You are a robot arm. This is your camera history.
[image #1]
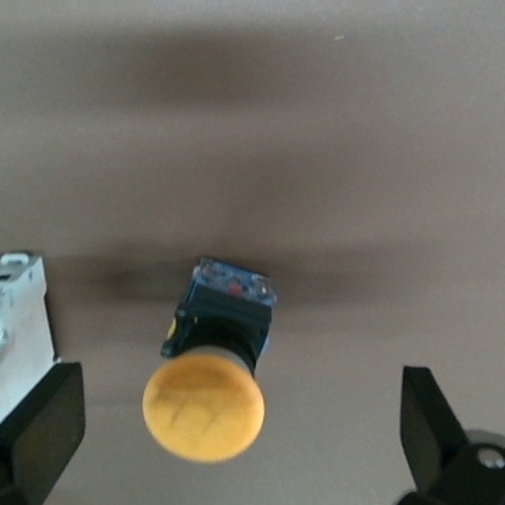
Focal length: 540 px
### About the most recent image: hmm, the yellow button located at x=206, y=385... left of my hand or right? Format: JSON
{"result": "left"}

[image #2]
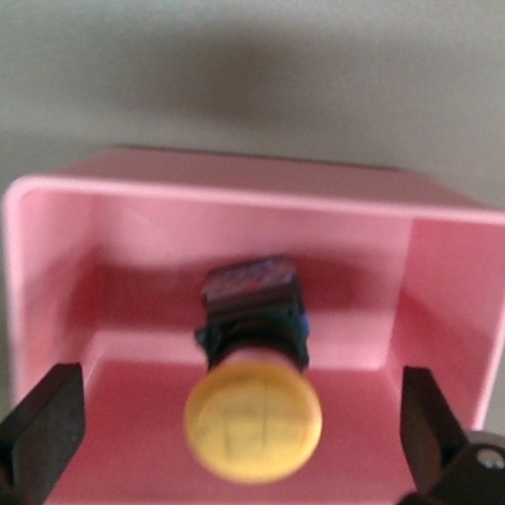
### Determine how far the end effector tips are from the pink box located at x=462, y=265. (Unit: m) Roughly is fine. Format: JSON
{"result_m": 0.08}

